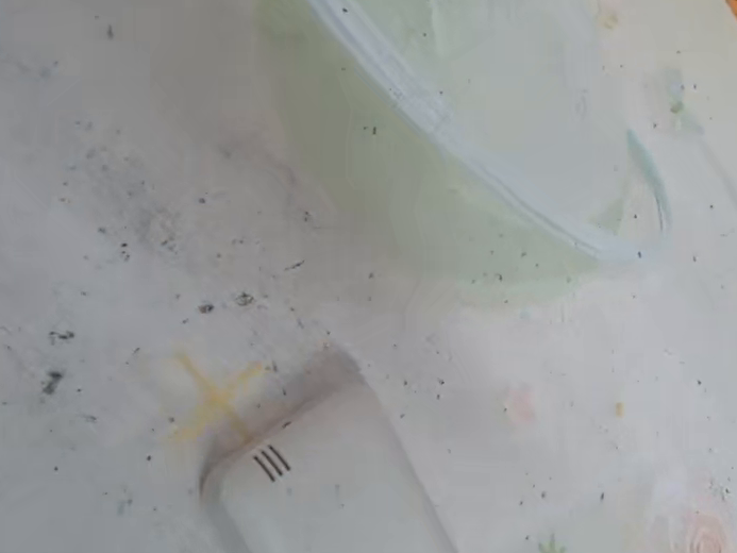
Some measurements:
Operator: What depth would a depth sensor at the camera report for the surface at column 161, row 247 (inches)? No need to be exact.
Robot: 9 in
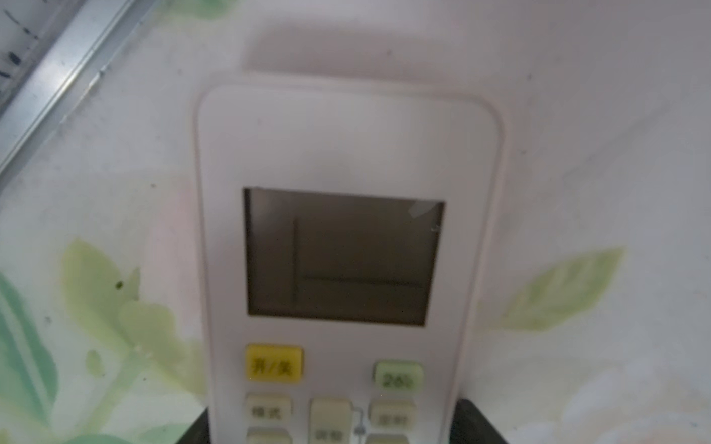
Operator: What depth would a depth sensor at the camera report for the surface at column 252, row 385 (inches)? No need to be exact.
Robot: 3 in
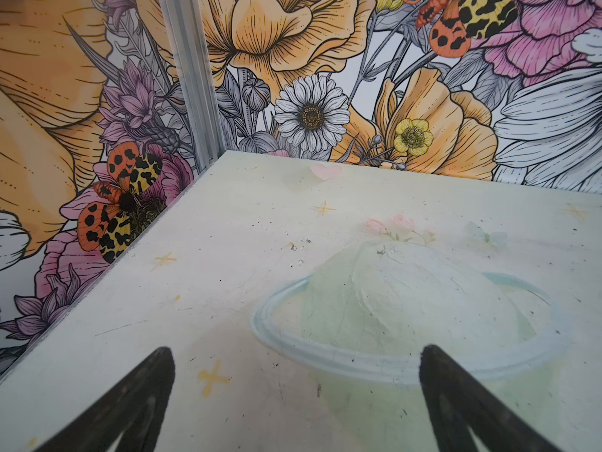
Operator: What depth would a depth sensor at the camera report for the surface at column 255, row 418 (inches)? No need to be exact.
Robot: 7 in
